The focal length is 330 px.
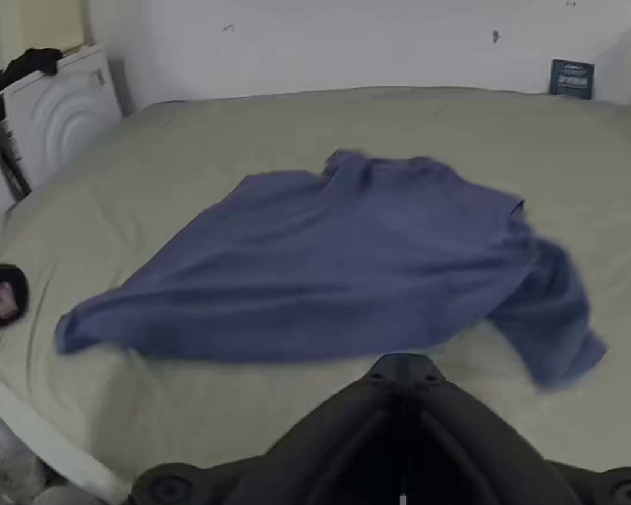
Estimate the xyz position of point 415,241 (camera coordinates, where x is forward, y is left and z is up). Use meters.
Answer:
(0.383, -0.119, 0.012)

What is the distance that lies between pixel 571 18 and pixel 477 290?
111.9cm

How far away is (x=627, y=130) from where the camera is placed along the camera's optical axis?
1.722 feet

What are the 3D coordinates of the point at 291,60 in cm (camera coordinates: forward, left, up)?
(108.8, 12.3, 68.7)

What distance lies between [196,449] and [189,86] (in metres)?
1.390

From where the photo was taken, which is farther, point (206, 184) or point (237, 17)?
point (237, 17)

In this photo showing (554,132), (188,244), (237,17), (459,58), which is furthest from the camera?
(237,17)

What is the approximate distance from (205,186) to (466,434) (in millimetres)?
610

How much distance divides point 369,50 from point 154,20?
3.103ft

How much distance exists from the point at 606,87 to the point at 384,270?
3.982ft

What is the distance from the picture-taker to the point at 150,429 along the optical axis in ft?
0.917

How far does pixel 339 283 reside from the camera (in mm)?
357

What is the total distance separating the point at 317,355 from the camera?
1.024ft

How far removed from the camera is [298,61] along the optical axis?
3.557ft

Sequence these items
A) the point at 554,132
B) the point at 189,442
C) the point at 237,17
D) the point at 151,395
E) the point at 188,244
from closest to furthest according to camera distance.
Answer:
the point at 189,442 < the point at 151,395 < the point at 188,244 < the point at 554,132 < the point at 237,17

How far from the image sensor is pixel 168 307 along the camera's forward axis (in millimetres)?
367

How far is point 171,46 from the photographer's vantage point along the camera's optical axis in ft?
3.833

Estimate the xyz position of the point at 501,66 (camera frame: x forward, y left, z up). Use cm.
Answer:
(88.3, -60.9, 63.9)

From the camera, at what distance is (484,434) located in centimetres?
6.1

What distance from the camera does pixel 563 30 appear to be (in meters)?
0.715

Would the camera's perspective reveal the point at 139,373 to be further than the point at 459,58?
No

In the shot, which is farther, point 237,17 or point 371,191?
point 237,17

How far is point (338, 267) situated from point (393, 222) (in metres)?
0.098
